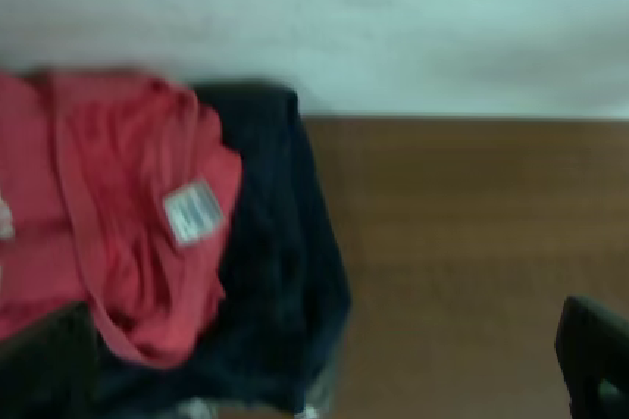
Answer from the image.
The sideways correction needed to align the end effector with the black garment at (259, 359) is 0.05 metres to the left.
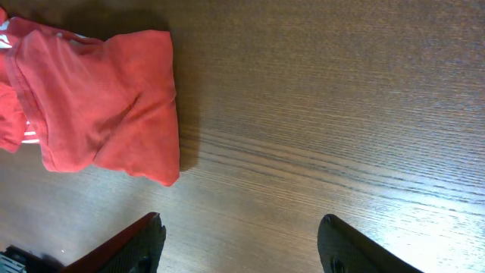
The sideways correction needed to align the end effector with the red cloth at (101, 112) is 0.14 metres to the left.
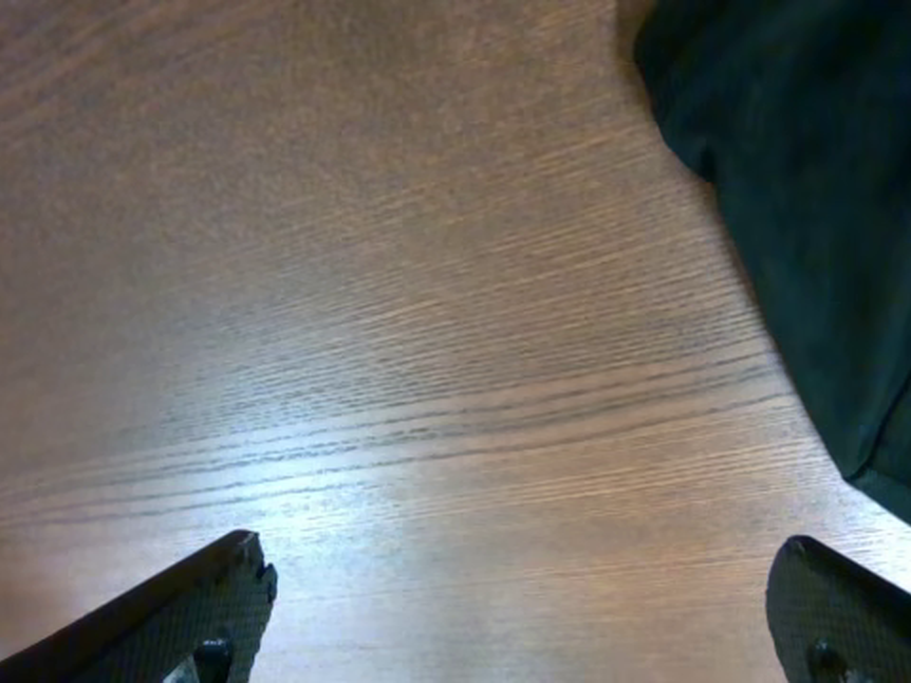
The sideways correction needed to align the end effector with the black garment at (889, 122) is 0.09 metres to the right.
